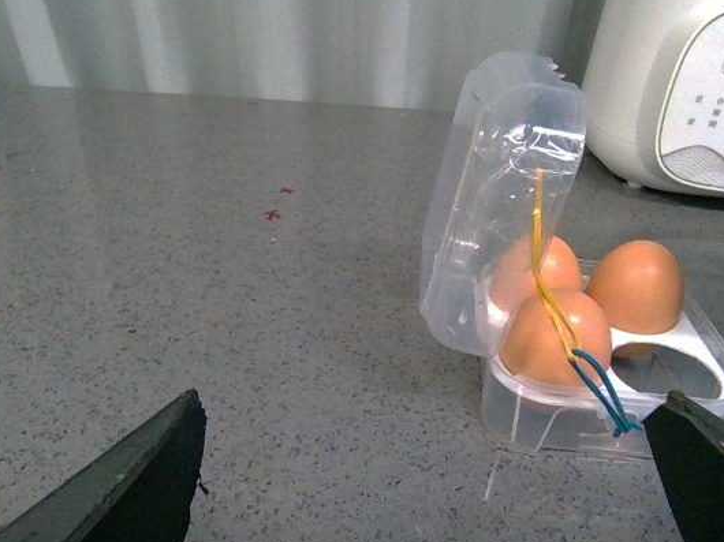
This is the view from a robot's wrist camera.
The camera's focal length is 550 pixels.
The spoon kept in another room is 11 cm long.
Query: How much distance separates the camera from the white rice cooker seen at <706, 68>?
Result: About 39.6 cm.
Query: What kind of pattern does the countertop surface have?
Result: The countertop is grey with a fine speckled pattern.
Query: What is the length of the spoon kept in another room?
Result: 11 cm
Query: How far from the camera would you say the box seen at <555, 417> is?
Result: About 20.4 cm.
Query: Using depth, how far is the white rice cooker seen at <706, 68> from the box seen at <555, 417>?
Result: About 33.3 cm.
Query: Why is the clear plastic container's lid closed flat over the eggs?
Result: The lid is not closed; it is standing open.
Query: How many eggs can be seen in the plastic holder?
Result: Three eggs
